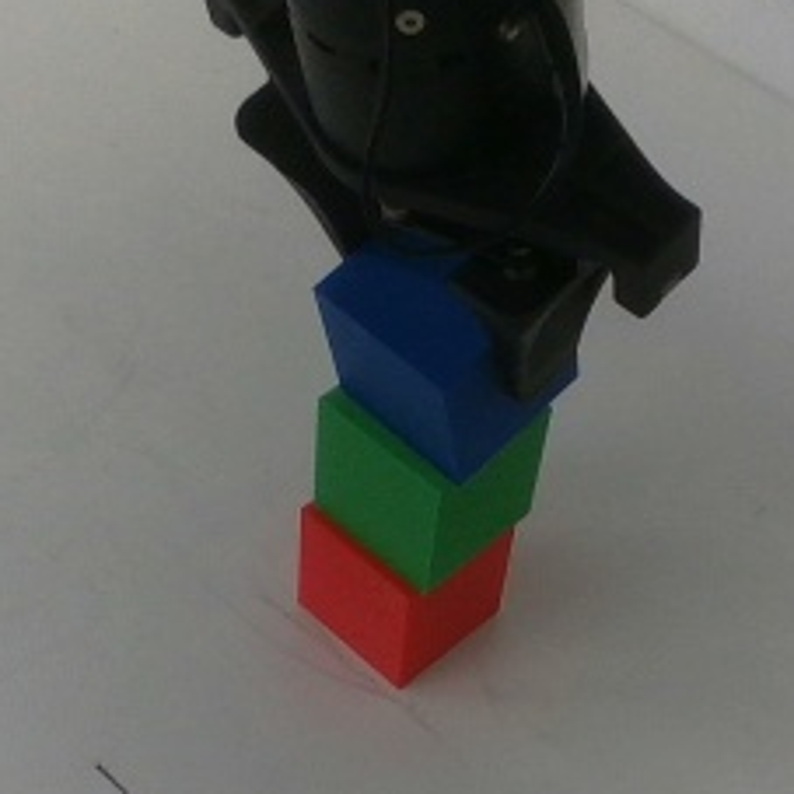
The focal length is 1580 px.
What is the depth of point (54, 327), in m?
0.61
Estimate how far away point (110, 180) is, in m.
0.66
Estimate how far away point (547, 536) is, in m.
0.56
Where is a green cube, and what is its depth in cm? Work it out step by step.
Pixel: (424, 519)
Endpoints: (316, 483), (528, 504)
Apparent span = sqrt((528 - 316)^2 + (504 - 483)^2) = 213 px
Physical span ≈ 6.5 cm
Distance from the camera = focal length * physical span / apparent span = 1580 * 6.5 / 213 = 48.2 cm
